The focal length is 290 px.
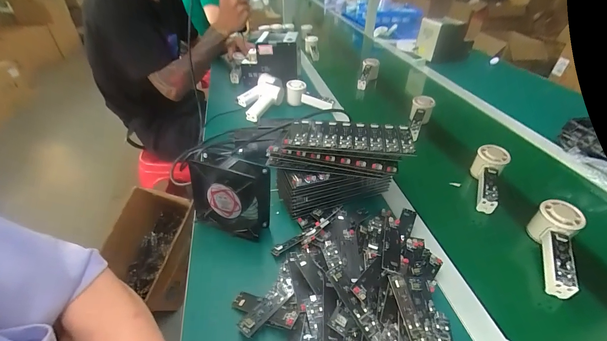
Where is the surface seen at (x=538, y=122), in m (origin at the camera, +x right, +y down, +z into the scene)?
(1.018, -0.210, 1.243)

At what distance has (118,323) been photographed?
28.2 cm

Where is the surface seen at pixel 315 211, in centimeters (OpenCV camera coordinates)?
(2.1, 7.1, 49.7)

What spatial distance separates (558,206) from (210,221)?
56.7 cm

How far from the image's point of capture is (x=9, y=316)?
0.235m

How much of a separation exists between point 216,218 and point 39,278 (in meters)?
0.238

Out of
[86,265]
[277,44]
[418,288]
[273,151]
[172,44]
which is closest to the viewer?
[86,265]

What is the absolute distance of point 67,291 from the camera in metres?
0.276

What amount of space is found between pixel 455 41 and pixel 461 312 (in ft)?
3.780

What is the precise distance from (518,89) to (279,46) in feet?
3.412

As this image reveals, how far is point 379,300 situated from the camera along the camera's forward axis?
362mm

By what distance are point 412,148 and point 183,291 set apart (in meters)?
1.016

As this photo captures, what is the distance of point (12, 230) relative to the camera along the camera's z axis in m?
0.271

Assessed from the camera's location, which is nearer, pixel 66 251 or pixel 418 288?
pixel 66 251

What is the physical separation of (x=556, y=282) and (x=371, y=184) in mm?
289

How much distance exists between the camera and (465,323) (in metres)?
0.370

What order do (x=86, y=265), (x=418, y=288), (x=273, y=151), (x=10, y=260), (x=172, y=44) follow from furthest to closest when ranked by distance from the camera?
1. (x=172, y=44)
2. (x=273, y=151)
3. (x=418, y=288)
4. (x=86, y=265)
5. (x=10, y=260)

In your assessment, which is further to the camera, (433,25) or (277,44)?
(433,25)

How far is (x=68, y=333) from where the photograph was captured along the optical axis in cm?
28.2

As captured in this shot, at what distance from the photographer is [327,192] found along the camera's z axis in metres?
0.500

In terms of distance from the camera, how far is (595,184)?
611 millimetres

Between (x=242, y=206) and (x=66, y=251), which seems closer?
(x=66, y=251)

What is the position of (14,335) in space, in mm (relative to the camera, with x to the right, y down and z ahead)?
(-239, 137, 237)
